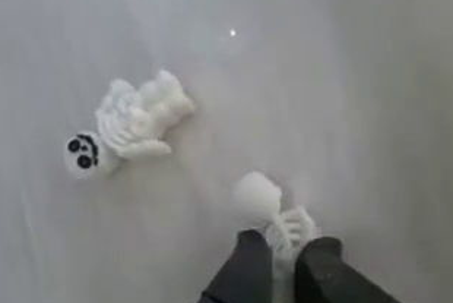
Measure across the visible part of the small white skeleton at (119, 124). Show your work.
Real size ~ 3.2 cm
Endpoints: (66, 143), (190, 100)
Size in the image = sqrt((190 - 66)**2 + (143 - 100)**2) = 131 px
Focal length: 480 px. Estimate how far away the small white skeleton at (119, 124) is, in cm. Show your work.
Depth = focal length * real size / size in the image = 480 * 3.2 / 131 = 11.7 cm
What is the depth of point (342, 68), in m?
0.112
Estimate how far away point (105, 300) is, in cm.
12.4
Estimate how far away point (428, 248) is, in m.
0.106
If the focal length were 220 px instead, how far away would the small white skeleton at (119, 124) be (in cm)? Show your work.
Depth = focal length * real size / size in the image = 220 * 3.2 / 131 = 5.4 cm
